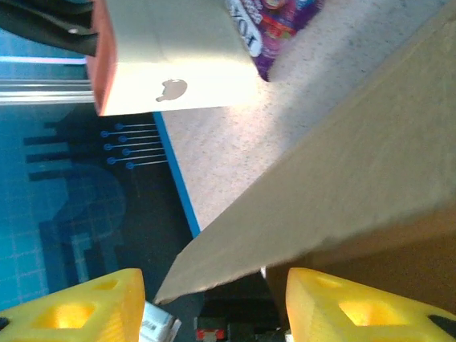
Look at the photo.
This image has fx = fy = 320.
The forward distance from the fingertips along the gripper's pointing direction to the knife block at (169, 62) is 0.307 m.
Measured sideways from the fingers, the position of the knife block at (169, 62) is 0.050 m left.
